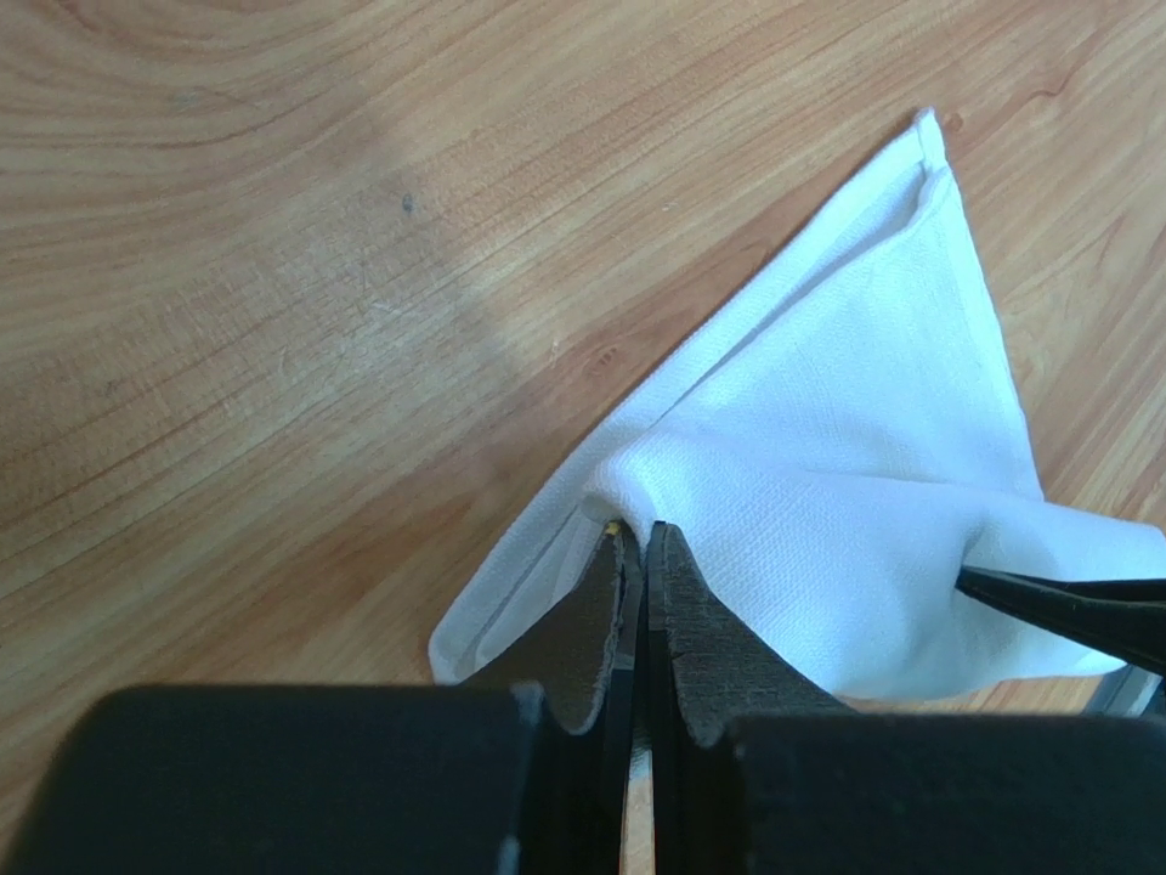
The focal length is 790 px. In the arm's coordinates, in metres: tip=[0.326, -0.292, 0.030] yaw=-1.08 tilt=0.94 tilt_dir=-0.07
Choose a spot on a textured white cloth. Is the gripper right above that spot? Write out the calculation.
Textured white cloth: at (818, 439)
Where the gripper would land: (584, 524)
Offset right in the picture ≈ 0.067 m
Offset up in the picture ≈ 0.015 m
Picture right, in the arm's axes = (cos(yaw), sin(yaw)) = (cos(-1.08), sin(-1.08)) = (0.471, -0.882)
Picture up, in the arm's axes = (-sin(yaw), cos(yaw)) = (0.882, 0.471)
Move = offset right × picture right + offset up × picture up = 0.067 × (0.471, -0.882) + 0.015 × (0.882, 0.471) = (0.045, -0.052) m
New position = tip + move = (0.326, -0.292) + (0.045, -0.052) = (0.371, -0.344) m
Length of the move = √(0.045² + (-0.052)²) = 0.069 m
Lined up (within 0.02 m)? 0.069 ≥ 0.02, so no
